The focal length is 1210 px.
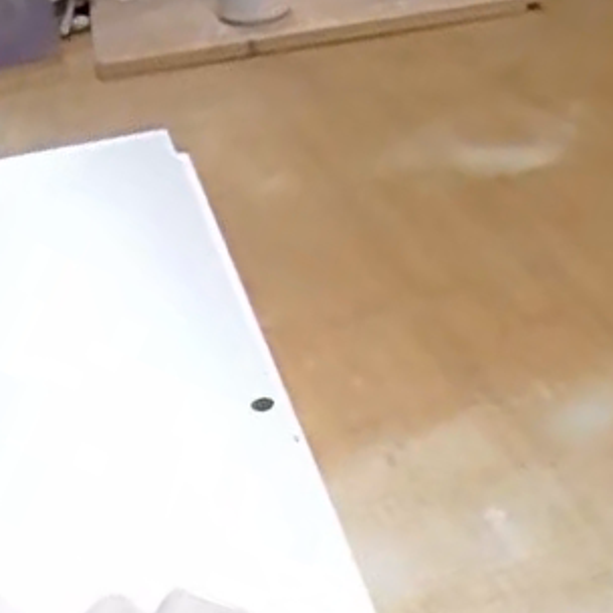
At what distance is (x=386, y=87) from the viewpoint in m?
1.01

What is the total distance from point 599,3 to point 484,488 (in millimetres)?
678

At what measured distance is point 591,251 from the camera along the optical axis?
2.365 ft

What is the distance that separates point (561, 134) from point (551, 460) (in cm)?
37.9

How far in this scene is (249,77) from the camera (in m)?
1.05

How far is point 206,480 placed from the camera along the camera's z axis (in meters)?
0.49

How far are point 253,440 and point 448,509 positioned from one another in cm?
11.1

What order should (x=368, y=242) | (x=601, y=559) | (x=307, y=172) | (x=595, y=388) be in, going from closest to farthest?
(x=601, y=559)
(x=595, y=388)
(x=368, y=242)
(x=307, y=172)

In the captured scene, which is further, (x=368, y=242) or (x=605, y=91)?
(x=605, y=91)

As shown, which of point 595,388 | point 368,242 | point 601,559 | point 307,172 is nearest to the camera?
point 601,559

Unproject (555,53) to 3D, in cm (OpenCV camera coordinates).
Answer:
(21.0, -21.4, 99.9)

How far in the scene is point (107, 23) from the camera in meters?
1.17

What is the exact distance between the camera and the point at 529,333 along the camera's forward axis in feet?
2.15

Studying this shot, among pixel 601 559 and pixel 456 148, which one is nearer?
pixel 601 559

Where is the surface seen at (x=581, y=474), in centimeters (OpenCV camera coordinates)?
(12.7, 7.8, 55.1)

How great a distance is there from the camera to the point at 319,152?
0.90 metres

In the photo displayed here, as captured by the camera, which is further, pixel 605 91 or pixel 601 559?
pixel 605 91

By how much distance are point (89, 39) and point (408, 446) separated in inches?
27.14

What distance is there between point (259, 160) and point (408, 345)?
0.28 metres

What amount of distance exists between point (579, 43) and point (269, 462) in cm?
65.3

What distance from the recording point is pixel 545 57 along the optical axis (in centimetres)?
100.3

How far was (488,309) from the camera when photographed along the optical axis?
0.68 meters

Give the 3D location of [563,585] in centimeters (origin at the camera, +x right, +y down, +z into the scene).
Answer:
(10.7, 11.6, 49.5)
